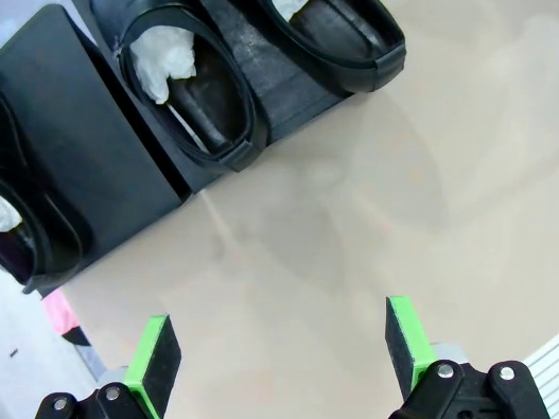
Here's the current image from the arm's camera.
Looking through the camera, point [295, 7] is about 27.8 centimetres away.
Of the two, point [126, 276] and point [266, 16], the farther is point [126, 276].
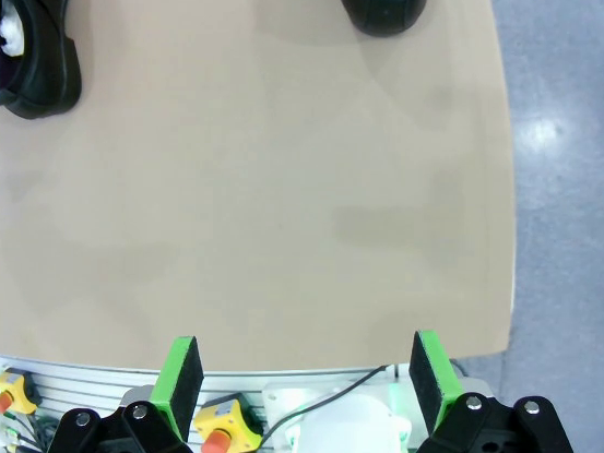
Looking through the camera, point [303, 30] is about 31.5 centimetres away.
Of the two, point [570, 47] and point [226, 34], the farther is point [570, 47].
